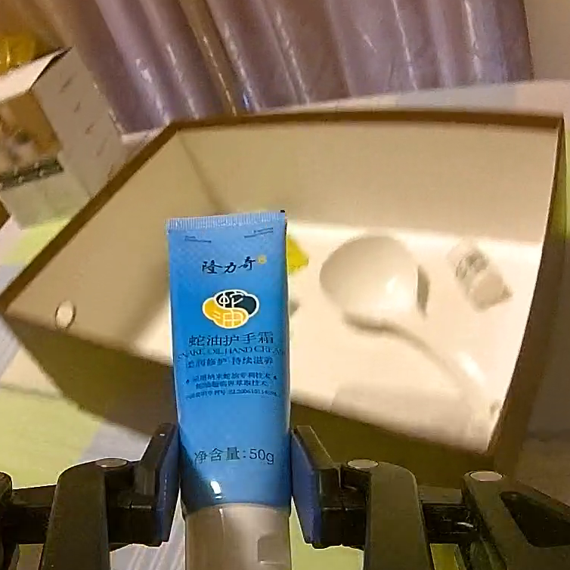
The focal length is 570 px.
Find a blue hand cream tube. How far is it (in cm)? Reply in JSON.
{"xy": [230, 260], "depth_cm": 12.6}
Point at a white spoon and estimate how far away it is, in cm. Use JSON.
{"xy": [373, 277], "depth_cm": 40.3}
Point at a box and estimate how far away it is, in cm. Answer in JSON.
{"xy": [41, 130], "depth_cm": 59.5}
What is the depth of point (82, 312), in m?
0.436
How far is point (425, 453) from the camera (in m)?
0.204
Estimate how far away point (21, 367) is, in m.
0.512
